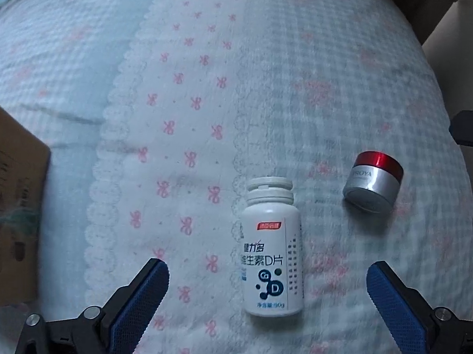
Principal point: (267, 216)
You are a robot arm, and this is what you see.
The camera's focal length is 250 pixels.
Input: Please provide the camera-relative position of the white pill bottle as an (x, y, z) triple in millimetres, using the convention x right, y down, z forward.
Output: (2, 37, 163)
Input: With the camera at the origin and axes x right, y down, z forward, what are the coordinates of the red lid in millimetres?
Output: (97, -28, 199)
